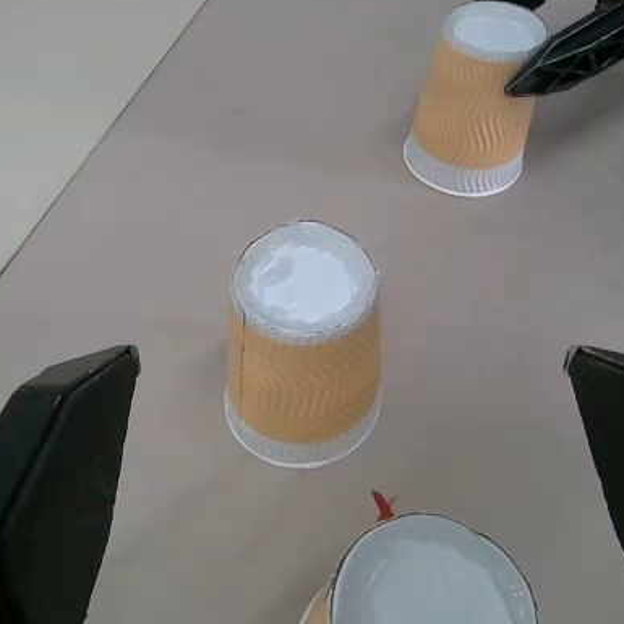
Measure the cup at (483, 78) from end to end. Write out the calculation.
Actual size ≈ 10.5 cm
Opposite edges: (454, 195), (502, 3)
Apparent size = √((502 − 454)² + (195 − 3)²) = 198 px
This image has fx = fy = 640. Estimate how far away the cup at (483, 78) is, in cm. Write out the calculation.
Depth = focal length × actual size ÷ apparent size = 640 × 10.5 ÷ 198 = 33.9 cm
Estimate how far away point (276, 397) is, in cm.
23.3
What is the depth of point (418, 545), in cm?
16.7
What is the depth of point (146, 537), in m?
0.251
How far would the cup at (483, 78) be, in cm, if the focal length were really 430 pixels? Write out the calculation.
Depth = focal length × actual size ÷ apparent size = 430 × 10.5 ÷ 198 = 22.8 cm
